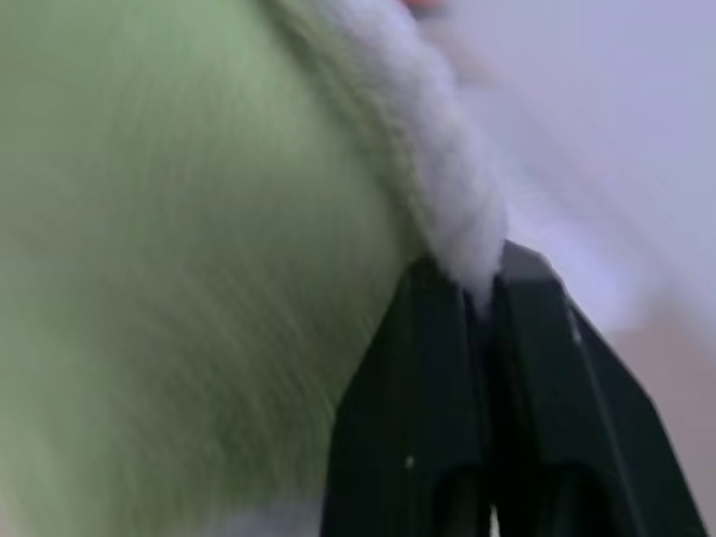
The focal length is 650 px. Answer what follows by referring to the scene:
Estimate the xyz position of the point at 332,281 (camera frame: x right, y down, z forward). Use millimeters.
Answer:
(-3, 2, 90)

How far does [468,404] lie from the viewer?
0.07 meters

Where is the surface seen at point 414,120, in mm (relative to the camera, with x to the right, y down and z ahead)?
(7, -19, 80)

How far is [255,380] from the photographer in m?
0.09

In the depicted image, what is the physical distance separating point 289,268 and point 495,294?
0.100 ft

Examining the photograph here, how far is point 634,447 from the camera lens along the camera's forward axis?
63mm

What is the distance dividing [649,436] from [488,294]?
23 mm

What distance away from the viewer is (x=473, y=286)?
76mm

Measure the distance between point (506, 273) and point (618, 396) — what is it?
19 mm

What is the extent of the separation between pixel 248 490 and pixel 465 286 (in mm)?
40

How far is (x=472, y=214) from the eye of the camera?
79 mm

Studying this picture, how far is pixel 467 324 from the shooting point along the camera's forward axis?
2.89 inches

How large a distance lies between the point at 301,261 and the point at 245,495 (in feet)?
0.10

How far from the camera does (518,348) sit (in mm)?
69

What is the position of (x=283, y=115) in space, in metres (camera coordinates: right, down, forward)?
(-0.011, -0.023, 0.096)

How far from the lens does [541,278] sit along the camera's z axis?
76mm

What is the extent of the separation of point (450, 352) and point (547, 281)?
0.051ft

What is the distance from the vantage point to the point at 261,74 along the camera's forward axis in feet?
0.32
